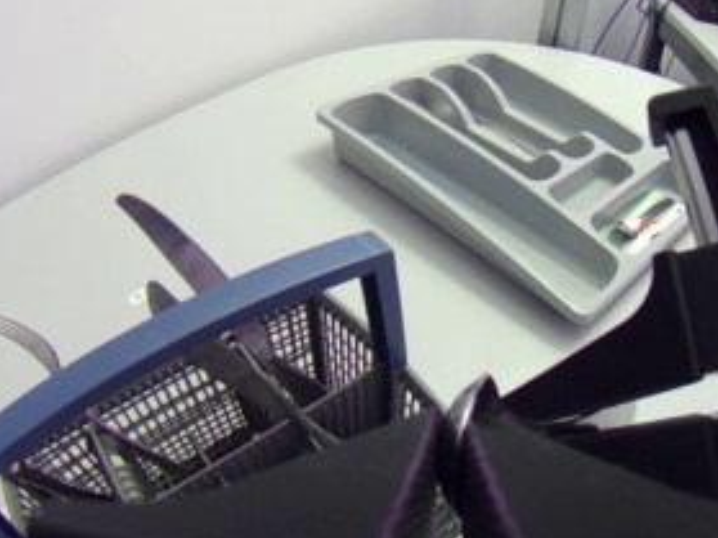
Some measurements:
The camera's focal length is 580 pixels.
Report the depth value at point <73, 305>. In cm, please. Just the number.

50.1

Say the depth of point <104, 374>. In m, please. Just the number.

0.185

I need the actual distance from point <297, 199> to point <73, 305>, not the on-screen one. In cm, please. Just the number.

25.0

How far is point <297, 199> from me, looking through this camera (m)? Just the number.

0.598

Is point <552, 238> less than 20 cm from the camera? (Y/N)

N

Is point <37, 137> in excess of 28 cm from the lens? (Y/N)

Y

